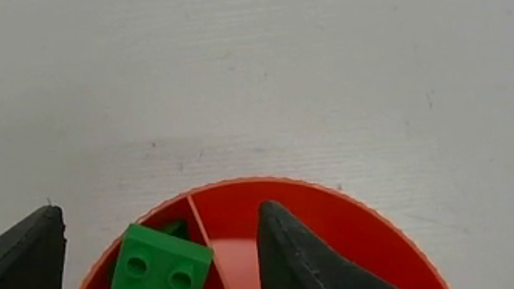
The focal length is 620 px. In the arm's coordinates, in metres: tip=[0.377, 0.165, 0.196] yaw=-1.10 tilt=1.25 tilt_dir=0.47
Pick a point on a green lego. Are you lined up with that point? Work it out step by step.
Green lego: at (159, 274)
Going straight down, the gripper lands at: (167, 265)
Gap right in the picture ≈ -0.003 m
Gap up in the picture ≈ -0.002 m
Picture right, in the arm's axes = (cos(yaw), sin(yaw)) = (cos(-1.10), sin(-1.10)) = (0.454, -0.891)
Picture up, in the arm's axes = (-sin(yaw), cos(yaw)) = (0.891, 0.454)
Move = gap right × picture right + gap up × picture up = -0.003 × (0.454, -0.891) + (-0.002) × (0.891, 0.454) = (-0.003, 0.002) m
Target = tip + move = (0.377, 0.165) + (-0.003, 0.002) = (0.374, 0.167) m
Length of the move = √((-0.003)² + 0.002²) = 0.004 m
Lined up (within 0.02 m)? 0.004 < 0.02, so yes
